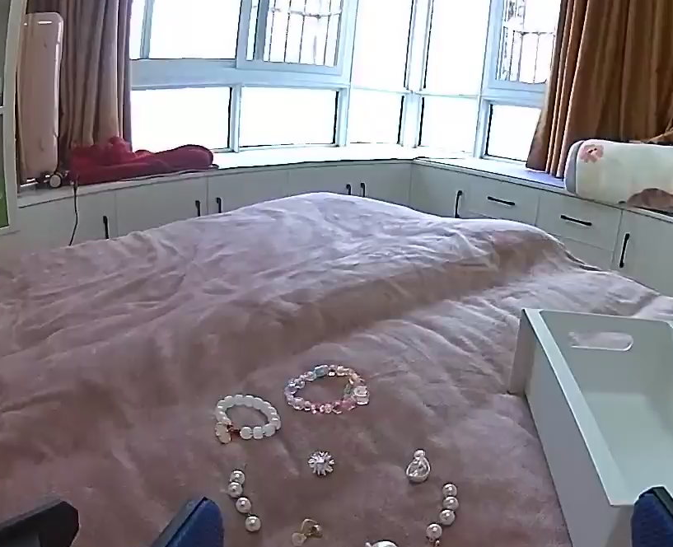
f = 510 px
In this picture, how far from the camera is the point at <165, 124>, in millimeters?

about 2228 mm

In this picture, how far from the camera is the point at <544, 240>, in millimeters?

about 946 mm

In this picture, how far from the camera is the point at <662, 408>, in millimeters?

about 449 mm

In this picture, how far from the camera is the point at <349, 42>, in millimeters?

about 2700 mm

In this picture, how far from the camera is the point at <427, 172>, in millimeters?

about 2351 mm

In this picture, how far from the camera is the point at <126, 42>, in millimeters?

about 1812 mm

